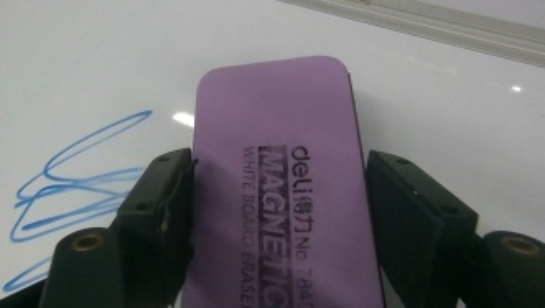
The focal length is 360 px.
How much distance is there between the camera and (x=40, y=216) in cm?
13.5

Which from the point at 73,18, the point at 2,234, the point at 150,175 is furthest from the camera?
the point at 73,18

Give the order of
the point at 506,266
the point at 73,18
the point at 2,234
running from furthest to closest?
the point at 73,18 → the point at 2,234 → the point at 506,266

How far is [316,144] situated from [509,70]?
101 mm

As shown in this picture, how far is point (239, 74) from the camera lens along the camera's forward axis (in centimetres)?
10.5

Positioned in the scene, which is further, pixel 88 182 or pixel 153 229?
pixel 88 182

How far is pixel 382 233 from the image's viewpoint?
0.09 m

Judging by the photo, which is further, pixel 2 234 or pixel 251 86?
pixel 2 234

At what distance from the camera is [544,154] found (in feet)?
0.43

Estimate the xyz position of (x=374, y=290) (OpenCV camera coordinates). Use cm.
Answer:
(2.2, 2.9, 7.8)

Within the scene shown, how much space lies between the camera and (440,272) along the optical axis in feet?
0.23

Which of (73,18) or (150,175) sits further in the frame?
(73,18)

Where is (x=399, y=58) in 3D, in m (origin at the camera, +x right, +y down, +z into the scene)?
(0.052, -0.039, 0.153)

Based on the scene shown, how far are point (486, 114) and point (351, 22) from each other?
0.220 ft

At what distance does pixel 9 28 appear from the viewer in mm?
187

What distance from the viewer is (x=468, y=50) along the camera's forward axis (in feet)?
0.50

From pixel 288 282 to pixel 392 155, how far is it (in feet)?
0.13

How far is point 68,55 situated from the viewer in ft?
0.57

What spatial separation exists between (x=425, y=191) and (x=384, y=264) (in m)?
0.02

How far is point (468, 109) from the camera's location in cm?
14.0

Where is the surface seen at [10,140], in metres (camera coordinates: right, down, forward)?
(-0.119, -0.006, 0.153)

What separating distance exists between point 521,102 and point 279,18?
103 mm
